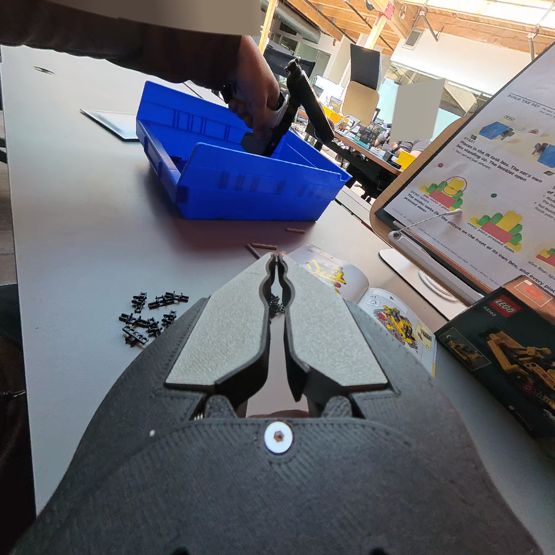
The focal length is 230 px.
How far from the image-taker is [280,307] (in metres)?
0.255

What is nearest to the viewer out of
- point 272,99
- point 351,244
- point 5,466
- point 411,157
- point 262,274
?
point 262,274

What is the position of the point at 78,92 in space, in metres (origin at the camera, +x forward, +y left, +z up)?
(0.484, 0.413, 0.385)

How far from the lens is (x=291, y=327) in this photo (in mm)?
83

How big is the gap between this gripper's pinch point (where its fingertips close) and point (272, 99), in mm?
333

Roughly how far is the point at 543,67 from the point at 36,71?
2.934 ft

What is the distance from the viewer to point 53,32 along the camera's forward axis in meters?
0.225

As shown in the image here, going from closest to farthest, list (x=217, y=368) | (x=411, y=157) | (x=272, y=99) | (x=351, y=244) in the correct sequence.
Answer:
(x=217, y=368), (x=272, y=99), (x=351, y=244), (x=411, y=157)

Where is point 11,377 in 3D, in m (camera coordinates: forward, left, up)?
(0.195, 0.223, -0.083)

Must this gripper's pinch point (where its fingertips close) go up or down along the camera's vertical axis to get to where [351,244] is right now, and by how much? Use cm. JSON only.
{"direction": "up", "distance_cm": 5.0}

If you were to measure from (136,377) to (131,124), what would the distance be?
1.845 feet

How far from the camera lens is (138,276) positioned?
221mm

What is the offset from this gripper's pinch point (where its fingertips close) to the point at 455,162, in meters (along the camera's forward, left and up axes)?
(0.208, -0.276, 0.164)

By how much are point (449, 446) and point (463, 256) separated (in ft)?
1.235

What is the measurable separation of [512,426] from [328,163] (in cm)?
45.7

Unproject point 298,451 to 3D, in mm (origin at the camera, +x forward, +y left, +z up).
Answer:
(48, -4, -36)

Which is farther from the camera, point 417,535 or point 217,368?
point 217,368

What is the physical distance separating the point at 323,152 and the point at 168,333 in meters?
4.675

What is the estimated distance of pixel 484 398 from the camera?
282 mm

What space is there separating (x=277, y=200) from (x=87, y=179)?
24.9 centimetres

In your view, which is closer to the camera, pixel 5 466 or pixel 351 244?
pixel 5 466

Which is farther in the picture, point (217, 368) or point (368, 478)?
point (217, 368)

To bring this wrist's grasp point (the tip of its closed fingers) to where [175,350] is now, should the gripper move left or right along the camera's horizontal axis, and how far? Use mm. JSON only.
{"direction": "left", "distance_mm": 32}

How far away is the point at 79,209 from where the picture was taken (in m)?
0.252

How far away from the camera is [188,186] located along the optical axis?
274mm

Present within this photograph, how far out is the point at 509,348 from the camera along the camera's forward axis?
0.846 feet

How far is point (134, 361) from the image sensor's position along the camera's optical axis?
7.0cm
